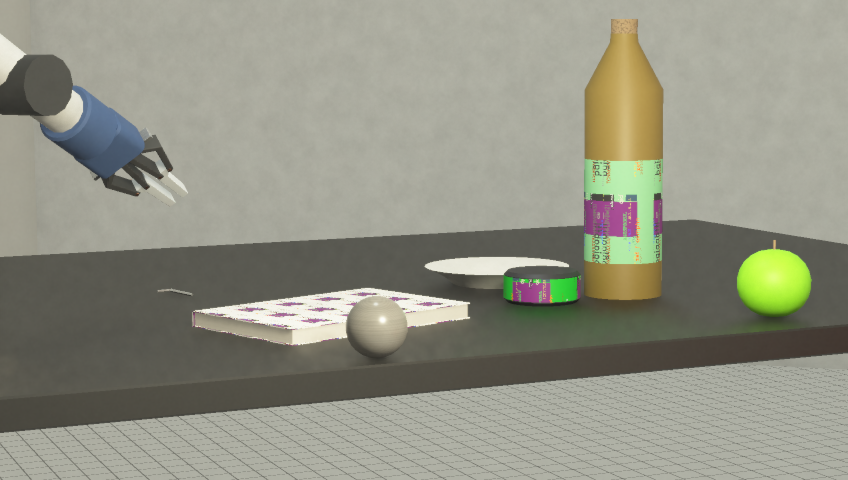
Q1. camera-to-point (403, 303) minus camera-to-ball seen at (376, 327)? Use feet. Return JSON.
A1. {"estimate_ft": 0.8}

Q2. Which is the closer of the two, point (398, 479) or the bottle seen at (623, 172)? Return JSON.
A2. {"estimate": "bottle seen at (623, 172)"}

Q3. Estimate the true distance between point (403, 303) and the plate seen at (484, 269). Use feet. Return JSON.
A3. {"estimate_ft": 1.1}

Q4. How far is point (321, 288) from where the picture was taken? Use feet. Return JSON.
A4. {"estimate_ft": 6.7}

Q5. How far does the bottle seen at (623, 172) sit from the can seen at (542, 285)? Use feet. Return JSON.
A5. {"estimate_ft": 0.5}

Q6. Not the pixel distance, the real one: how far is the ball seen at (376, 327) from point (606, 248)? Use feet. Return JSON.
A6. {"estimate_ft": 1.5}

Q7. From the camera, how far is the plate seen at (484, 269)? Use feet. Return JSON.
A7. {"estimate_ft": 7.0}

